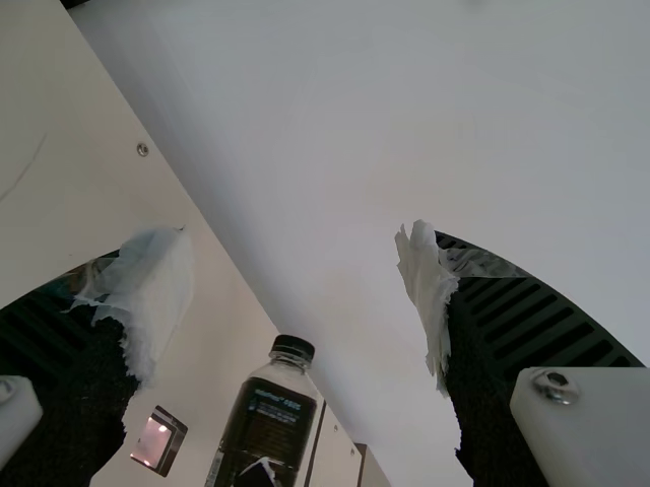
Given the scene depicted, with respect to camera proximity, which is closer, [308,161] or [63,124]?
[63,124]

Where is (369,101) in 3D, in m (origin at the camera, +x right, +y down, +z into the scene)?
(0.044, -0.136, 0.399)

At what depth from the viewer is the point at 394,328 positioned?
0.640m

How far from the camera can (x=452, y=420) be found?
0.793m

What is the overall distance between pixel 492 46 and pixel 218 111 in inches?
11.18

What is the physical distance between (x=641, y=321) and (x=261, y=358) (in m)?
0.521

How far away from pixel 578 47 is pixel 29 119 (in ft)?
1.476

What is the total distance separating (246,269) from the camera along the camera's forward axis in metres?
0.615

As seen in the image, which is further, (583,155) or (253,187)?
(253,187)

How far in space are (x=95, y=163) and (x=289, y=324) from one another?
429 mm

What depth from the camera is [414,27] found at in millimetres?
345

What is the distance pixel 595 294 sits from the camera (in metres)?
0.504

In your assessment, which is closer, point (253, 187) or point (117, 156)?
point (117, 156)

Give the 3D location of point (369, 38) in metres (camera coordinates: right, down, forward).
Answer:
(0.040, -0.181, 0.358)

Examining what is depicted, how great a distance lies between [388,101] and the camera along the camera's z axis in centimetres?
39.5

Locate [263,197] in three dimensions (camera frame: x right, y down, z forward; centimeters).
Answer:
(-8.0, -5.1, 51.5)

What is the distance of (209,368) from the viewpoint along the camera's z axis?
1.600ft

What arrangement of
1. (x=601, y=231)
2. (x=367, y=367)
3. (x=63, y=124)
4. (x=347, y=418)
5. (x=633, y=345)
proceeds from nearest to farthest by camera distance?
(x=63, y=124) → (x=601, y=231) → (x=633, y=345) → (x=367, y=367) → (x=347, y=418)

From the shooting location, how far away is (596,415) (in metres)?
0.062

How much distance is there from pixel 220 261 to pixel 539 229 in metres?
0.392

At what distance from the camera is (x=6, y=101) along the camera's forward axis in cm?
29.3

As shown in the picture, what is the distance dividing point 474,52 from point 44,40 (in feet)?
1.192

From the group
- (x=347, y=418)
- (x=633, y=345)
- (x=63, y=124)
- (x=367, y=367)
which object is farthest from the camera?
(x=347, y=418)
